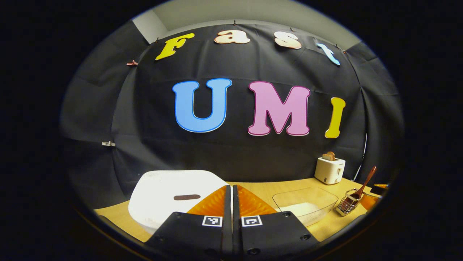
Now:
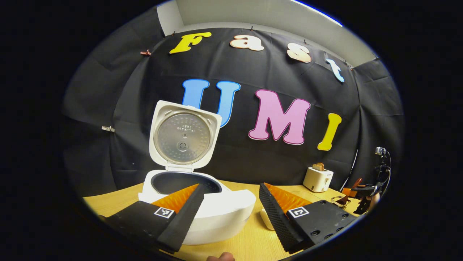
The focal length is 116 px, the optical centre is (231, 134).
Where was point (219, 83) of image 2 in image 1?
[209, 82]
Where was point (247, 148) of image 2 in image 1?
[249, 145]
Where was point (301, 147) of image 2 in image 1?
[307, 137]
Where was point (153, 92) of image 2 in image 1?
[146, 101]
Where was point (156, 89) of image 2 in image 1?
[148, 98]
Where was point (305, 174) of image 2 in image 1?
[316, 165]
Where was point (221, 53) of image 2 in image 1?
[207, 51]
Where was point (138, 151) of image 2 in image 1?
[142, 162]
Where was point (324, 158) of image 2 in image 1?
[333, 146]
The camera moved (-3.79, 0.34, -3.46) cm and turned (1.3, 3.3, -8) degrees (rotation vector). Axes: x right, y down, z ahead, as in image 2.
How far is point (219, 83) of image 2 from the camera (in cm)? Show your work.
Match in image 1: (209, 82)
Lens distortion: too large to triangulate
Depth by eye ≈ 57.1 cm
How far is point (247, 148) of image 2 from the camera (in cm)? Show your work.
Match in image 1: (249, 145)
Lens distortion: small
Without the rotation = (249, 145) rotated by (-1.3, -3.3, 8) degrees = (240, 149)
Disparity in x = 240 - 247 = -7 px, too small to triangulate
Depth by eye ≈ 62.5 cm
